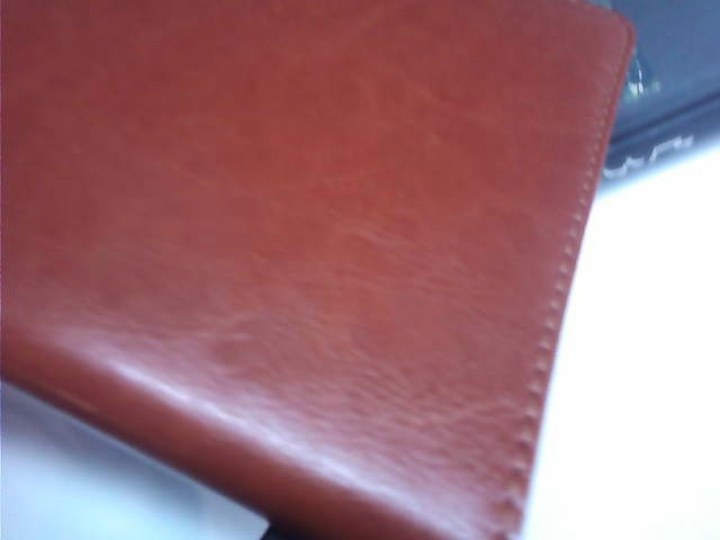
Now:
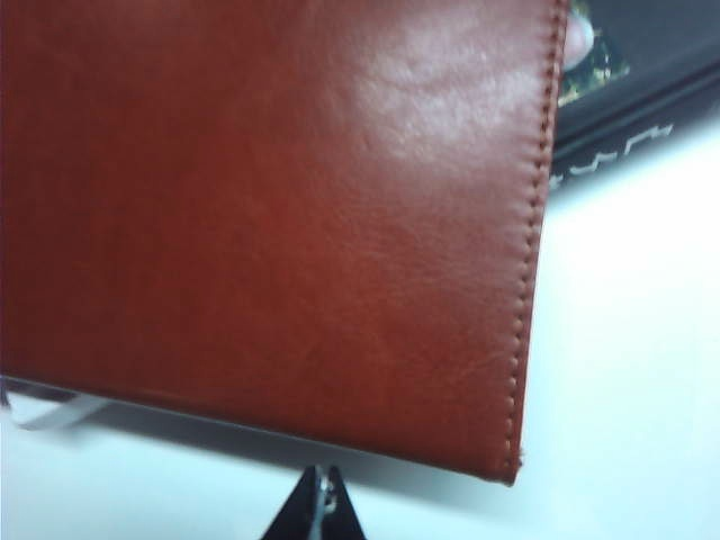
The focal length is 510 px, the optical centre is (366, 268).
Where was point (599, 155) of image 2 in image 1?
[628, 161]
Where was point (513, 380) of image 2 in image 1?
moved
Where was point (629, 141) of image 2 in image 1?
[655, 149]
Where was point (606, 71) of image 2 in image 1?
[639, 85]
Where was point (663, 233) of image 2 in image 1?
[679, 233]
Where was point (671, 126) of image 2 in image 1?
[691, 138]
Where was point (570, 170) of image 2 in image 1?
[603, 171]
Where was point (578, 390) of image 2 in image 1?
[599, 371]
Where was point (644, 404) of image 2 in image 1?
[657, 384]
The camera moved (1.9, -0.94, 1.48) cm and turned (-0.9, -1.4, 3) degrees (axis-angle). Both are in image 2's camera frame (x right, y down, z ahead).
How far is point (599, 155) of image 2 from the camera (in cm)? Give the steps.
Match in image 1: (628, 161)
Lens distortion: small
With the camera's turn undone = (628, 161) rotated by (0.9, 1.4, -3) degrees = (639, 137)
Parallax in x = 639 − 599 = 40 px
Pixels from centre = 639 − 366 = 273 px
Depth = (focal length × move right − pixels from centre × move ahead) / parallax = (510 × 1.9 − 273 × 1.48) / 40 = (969 − 404.04) / 40 = 564.96 / 40 = 14.1 cm
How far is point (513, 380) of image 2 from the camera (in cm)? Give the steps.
Match in image 1: it moved, so can't triangulate
Depth ≈ 11.0 cm
